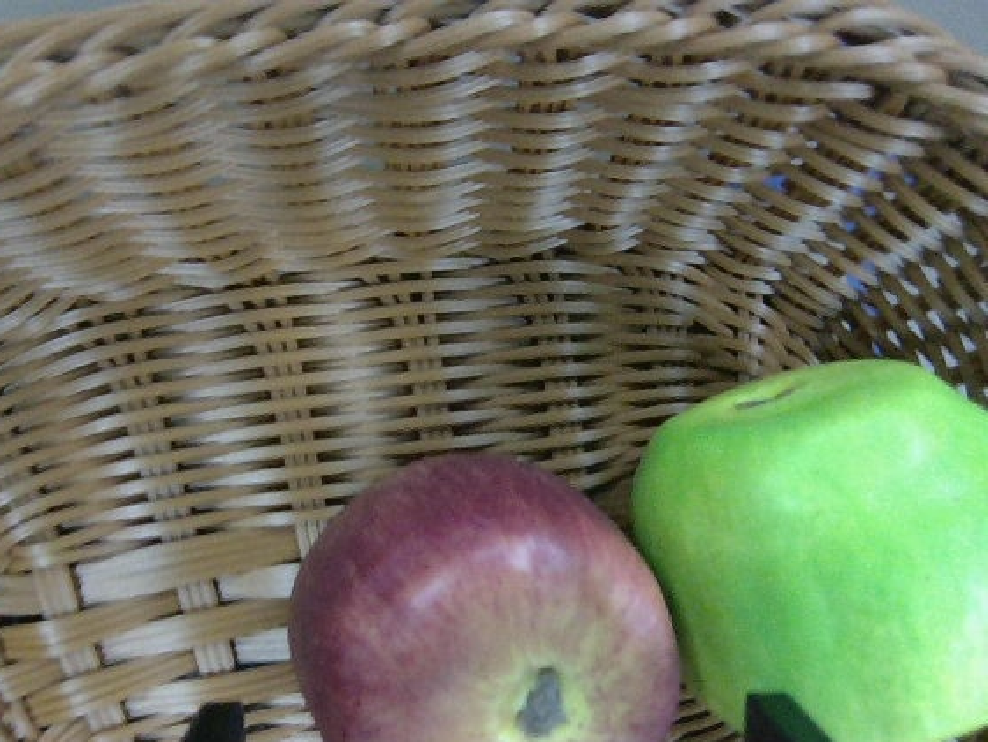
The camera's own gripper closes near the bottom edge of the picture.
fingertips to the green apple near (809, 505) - right by 2.4 inches, up by 1.7 inches and back by 0.0 inches
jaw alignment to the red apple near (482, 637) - left by 0.1 inches and up by 0.9 inches
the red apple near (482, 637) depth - 5.5 inches
